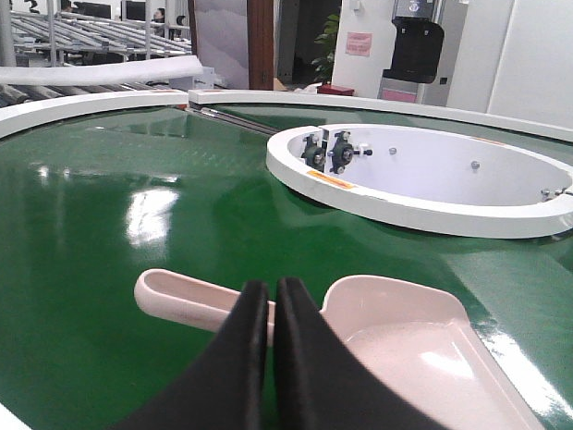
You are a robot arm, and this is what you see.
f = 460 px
- Please tell me the depth of the surface at x=128, y=262 as seen from the camera. Report lengths in metres. Digits only.
= 0.476
- In this picture, how far from the camera is the surface at x=24, y=106 in metres? Digits only.
= 0.934
- What's the depth of the surface at x=453, y=421 in this frame in metres? Digits only.
= 0.328
- Give the depth of the surface at x=203, y=398 relative to the camera. Report lengths in metres. Digits only.
= 0.071
